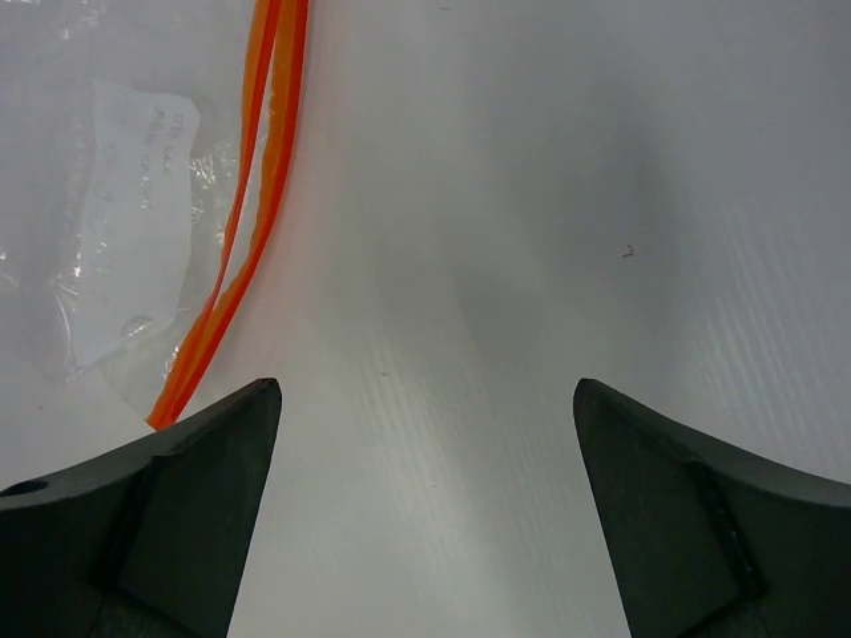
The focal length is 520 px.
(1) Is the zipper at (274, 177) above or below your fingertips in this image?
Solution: above
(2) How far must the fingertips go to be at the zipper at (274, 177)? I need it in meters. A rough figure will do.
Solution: 0.14
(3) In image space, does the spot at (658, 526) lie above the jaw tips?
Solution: no
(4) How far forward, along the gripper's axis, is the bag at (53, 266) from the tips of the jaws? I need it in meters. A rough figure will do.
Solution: 0.13
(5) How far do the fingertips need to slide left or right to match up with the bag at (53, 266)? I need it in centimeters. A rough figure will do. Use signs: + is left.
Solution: 21
